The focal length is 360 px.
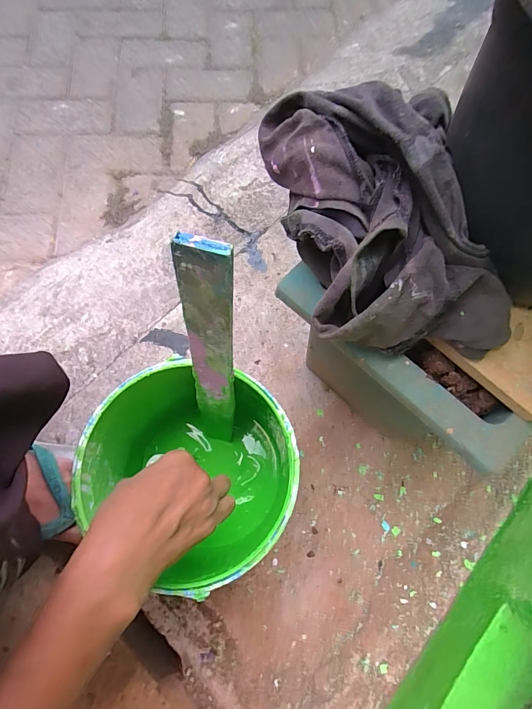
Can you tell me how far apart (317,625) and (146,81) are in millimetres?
1124

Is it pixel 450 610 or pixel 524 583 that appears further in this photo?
pixel 450 610

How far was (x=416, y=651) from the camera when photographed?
409mm

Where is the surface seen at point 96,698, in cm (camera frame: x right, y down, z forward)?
(-18.7, 37.9, 39.0)

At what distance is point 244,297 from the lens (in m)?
0.57

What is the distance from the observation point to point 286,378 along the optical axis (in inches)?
20.41

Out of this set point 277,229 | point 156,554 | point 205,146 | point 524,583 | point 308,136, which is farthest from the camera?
point 205,146

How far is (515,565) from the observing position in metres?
0.39

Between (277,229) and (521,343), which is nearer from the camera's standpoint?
(521,343)

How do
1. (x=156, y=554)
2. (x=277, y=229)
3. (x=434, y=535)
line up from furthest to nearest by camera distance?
(x=277, y=229) > (x=434, y=535) > (x=156, y=554)

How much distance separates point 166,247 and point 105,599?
1.800ft

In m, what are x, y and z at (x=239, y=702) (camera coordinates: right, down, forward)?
(-0.030, 0.390, 0.396)

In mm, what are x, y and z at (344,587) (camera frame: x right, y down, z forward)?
(96, 286, 437)

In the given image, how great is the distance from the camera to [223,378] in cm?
31.3

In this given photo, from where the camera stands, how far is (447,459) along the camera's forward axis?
0.49 meters

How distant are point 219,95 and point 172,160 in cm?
22.6

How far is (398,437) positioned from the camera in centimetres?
49.5

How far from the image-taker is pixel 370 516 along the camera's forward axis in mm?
465

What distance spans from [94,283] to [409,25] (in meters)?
1.04

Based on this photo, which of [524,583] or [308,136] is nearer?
[308,136]

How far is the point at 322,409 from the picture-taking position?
510 millimetres

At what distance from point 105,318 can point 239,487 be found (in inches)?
13.36

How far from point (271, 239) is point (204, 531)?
1.577 feet
